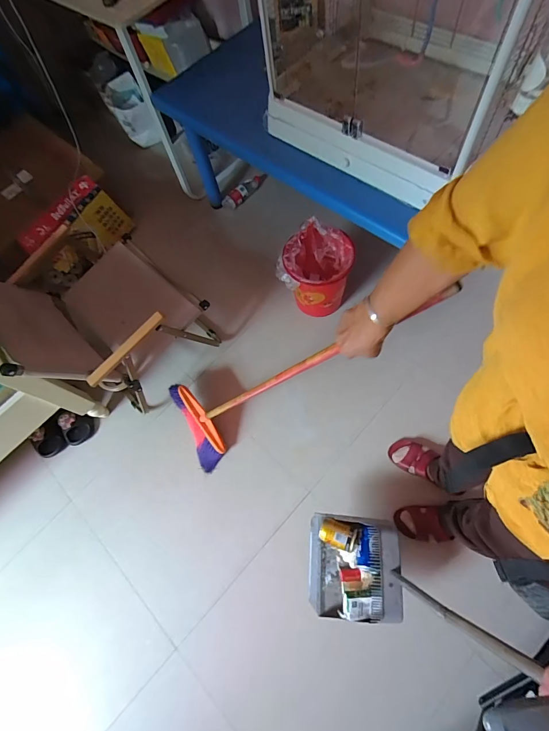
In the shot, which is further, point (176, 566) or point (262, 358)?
point (262, 358)

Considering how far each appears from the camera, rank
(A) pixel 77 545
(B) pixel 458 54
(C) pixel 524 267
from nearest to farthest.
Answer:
(C) pixel 524 267 < (B) pixel 458 54 < (A) pixel 77 545

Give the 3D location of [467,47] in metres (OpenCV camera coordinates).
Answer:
(0.548, -0.903, 0.989)

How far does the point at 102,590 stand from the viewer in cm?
113.7

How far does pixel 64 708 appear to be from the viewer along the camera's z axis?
1.064 metres

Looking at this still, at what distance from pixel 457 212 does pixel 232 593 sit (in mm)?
1187

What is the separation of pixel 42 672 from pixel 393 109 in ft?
7.067

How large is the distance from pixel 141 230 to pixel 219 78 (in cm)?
76.0

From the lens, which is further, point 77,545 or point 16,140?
point 16,140

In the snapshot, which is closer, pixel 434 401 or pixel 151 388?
pixel 434 401

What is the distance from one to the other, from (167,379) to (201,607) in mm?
767

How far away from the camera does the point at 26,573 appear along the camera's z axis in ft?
3.914

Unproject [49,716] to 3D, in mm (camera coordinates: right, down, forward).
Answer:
(-686, 1072, 1065)

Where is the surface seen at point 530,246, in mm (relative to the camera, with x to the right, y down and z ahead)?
(186, -87, 253)

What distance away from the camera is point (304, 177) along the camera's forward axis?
103.7 cm

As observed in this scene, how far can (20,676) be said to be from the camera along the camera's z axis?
113.5cm

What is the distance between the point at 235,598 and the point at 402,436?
0.752 meters

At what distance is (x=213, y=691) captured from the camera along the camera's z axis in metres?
1.002

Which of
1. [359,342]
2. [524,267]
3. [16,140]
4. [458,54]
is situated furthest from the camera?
[16,140]

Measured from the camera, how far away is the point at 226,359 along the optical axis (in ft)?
4.557

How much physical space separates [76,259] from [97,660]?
1.403 m

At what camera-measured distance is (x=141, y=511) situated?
3.819 feet

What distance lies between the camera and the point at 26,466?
1230mm
